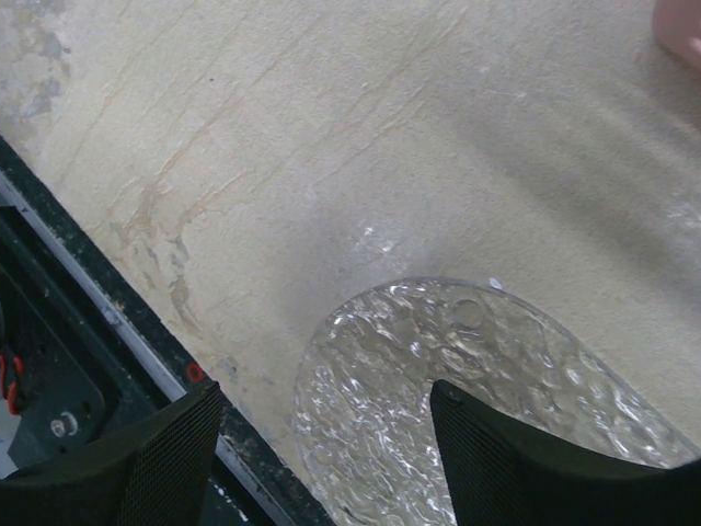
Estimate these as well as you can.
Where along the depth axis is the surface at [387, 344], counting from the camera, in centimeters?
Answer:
Looks like 16.5 centimeters.
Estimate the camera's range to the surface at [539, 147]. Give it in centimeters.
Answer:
Maybe 13.4 centimeters.
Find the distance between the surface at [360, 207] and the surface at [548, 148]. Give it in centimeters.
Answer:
roughly 6.0 centimeters
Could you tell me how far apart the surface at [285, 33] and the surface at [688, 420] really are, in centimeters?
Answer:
Around 16.8 centimeters.
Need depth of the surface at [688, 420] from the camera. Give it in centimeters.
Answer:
About 12.9 centimeters from the camera.
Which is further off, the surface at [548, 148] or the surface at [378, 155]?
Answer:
Looks like the surface at [378, 155].
